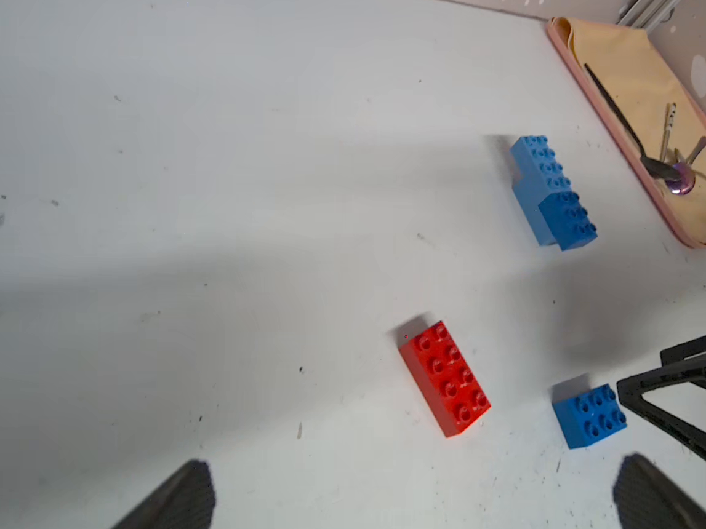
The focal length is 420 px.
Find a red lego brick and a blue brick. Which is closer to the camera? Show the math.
Red lego brick: pixel (452, 390), depth ≈ 27.3 cm
Blue brick: pixel (591, 418), depth ≈ 30.9 cm
Depths: 27.3 < 30.9
Closer: red lego brick
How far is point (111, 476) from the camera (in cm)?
20.1
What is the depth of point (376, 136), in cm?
38.0
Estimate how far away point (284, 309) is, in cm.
27.3
